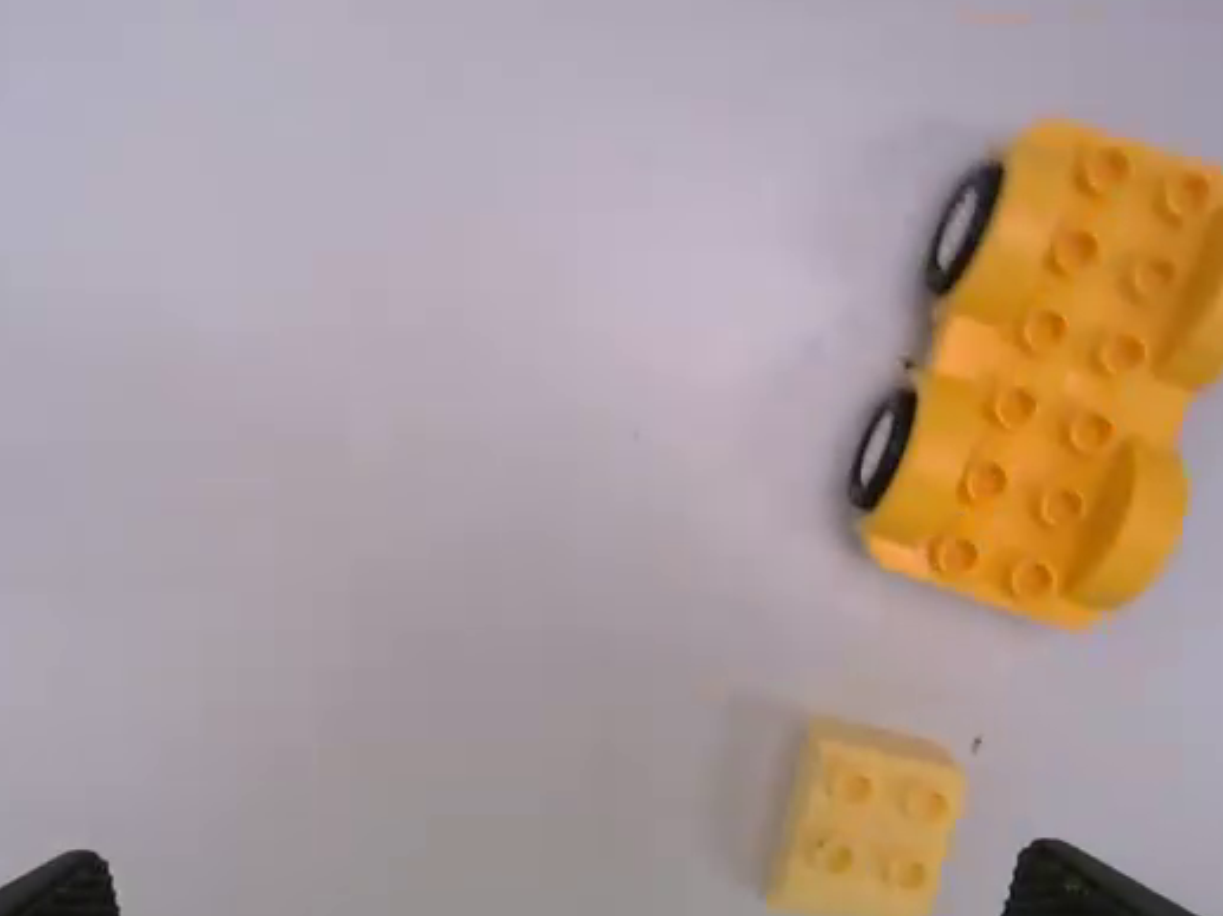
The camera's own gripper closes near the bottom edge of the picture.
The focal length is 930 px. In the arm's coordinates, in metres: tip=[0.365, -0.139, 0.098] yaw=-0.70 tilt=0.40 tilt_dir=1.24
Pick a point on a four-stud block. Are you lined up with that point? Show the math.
Four-stud block: pixel (869, 827)
Going straight down, the gripper lands at: (646, 660)
Gap right in the picture ~ 0.050 m
Gap up in the picture ~ -0.033 m
Picture right, in the arm's axes = (cos(yaw), sin(yaw)) = (cos(-0.70), sin(-0.70)) = (0.765, -0.644)
Picture up, in the arm's axes = (-sin(yaw), cos(yaw)) = (0.644, 0.765)
Move = gap right * picture right + gap up * picture up = 0.050 * (0.765, -0.644) + (-0.033) * (0.644, 0.765) = (0.017, -0.057) m
Target = tip + move = (0.365, -0.139) + (0.017, -0.057) = (0.382, -0.196) m
Length of the move = sqrt(0.017**2 + (-0.057)**2) = 0.059 m
Lined up (within 0.02 m)? 0.059 >= 0.02, so no
